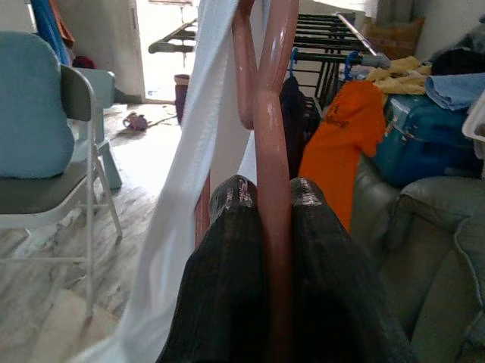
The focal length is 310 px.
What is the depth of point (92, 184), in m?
1.00
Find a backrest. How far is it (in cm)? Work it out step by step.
Location: (35, 135)
Endpoints: (37, 36), (37, 177)
Size in the image = 177 − 36 = 141 px
Physical size ≈ 42.7 cm
Depth = focal length × physical size / size in the image = 310 × 42.7 / 141 = 93.9 cm
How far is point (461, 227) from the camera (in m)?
0.61
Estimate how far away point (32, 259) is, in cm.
112.0
